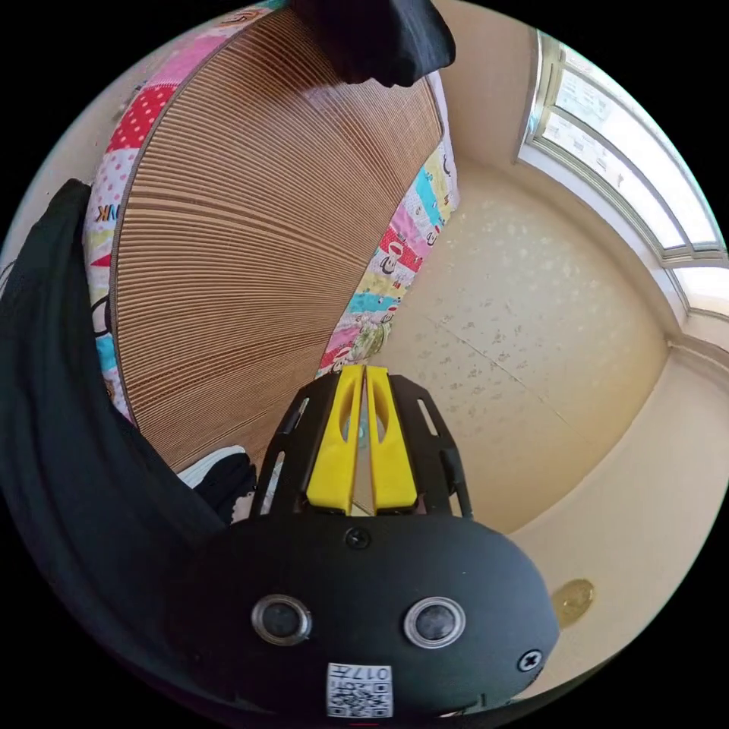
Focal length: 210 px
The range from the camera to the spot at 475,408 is 154 cm.
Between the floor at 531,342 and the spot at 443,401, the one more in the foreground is the floor at 531,342.
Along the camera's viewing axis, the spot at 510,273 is 116 cm out.
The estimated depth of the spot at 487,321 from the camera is 132 cm.
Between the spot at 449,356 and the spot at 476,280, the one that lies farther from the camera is the spot at 449,356.
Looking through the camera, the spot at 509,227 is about 105 cm away.
